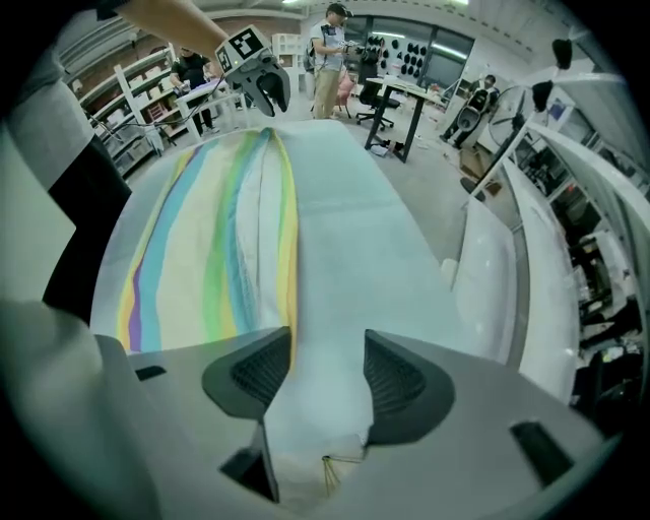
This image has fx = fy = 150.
Query: Please tell me the depth of point x=318, y=374 as seen from the camera. Answer in inches. Leave out the unit.
Result: 4.7
Query: If I'm looking through this camera, how far away is point x=286, y=255 (inches)? Leave out the unit.
Result: 6.2
Query: Check if point x=455, y=310 is closer to camera than point x=430, y=197. Write 1 for yes and 0 for no.
Result: 1
